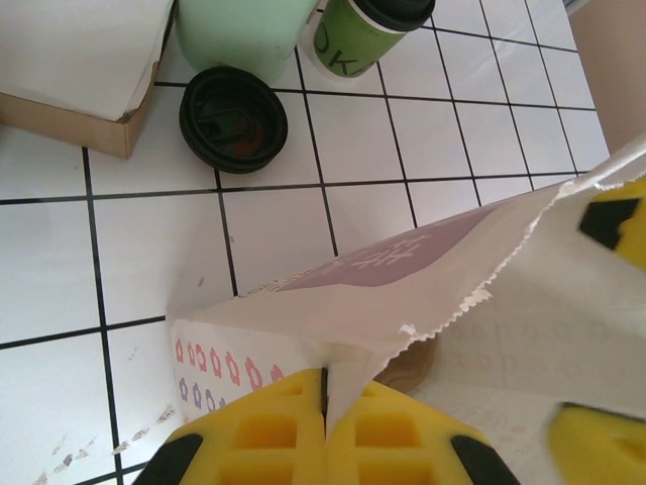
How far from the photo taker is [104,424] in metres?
0.28

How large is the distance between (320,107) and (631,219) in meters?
0.32

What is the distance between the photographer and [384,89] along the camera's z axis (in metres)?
0.45

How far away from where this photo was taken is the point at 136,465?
280mm

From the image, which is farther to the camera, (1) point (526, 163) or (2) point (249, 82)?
(1) point (526, 163)

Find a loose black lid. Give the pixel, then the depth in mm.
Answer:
(234, 118), 348 mm

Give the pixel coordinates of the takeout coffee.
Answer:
(365, 32)

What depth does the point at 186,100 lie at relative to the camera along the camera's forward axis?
0.31 metres

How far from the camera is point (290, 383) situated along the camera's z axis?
8.3cm

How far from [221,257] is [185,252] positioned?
1.16 inches

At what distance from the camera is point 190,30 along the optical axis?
0.33 metres

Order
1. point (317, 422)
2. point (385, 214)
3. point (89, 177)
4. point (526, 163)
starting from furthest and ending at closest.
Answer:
point (526, 163) > point (385, 214) > point (89, 177) > point (317, 422)

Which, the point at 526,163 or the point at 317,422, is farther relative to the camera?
the point at 526,163

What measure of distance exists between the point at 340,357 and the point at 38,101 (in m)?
0.28

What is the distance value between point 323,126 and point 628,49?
1.834ft

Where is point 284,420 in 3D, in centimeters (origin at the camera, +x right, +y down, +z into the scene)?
(-0.7, 3.2, 7.1)

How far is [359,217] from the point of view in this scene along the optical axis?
1.305ft

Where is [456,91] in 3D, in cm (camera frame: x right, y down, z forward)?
(16.9, -19.1, 49.5)

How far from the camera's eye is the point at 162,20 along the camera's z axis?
314mm

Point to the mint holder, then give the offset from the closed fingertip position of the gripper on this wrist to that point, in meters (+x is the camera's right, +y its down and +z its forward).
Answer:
(246, 30), offset (-0.058, -0.198, 0.209)
